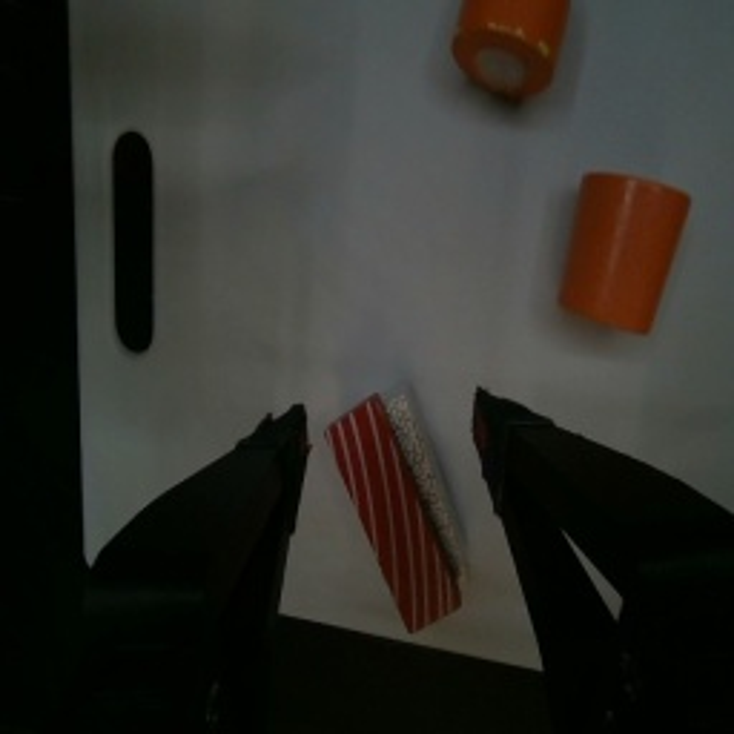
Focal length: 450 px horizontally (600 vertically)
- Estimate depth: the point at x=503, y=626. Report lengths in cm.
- Depth: 21.9 centimeters.
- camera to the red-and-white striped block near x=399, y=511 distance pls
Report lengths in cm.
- About 19.6 centimeters from the camera.
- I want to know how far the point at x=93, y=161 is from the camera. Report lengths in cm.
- About 22.9 centimeters from the camera.
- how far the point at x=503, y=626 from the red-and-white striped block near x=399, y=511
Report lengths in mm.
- Approximately 75 millimeters.
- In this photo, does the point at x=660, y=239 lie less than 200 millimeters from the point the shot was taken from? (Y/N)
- Y
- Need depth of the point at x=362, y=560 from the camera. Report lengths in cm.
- 22.9 centimeters.
